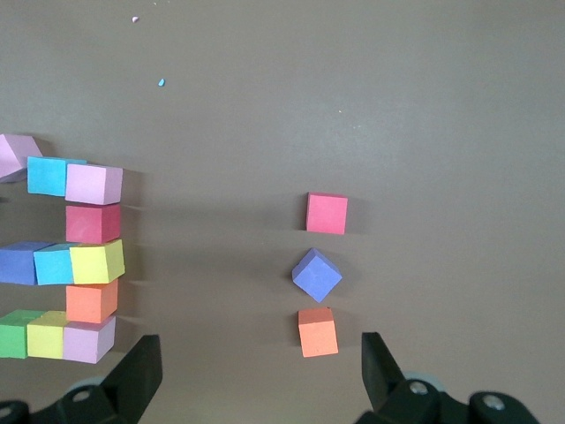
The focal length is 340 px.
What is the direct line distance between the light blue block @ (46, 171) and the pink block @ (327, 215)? ~45.2 cm
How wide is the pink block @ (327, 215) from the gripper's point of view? ~6.1 cm
